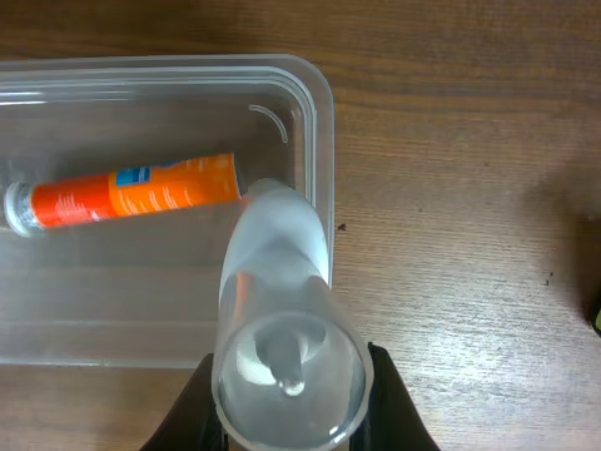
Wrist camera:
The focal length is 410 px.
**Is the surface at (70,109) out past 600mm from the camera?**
No

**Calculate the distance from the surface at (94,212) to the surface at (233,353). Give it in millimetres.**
209mm

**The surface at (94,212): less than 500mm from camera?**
Yes

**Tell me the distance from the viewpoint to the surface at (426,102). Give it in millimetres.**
251mm

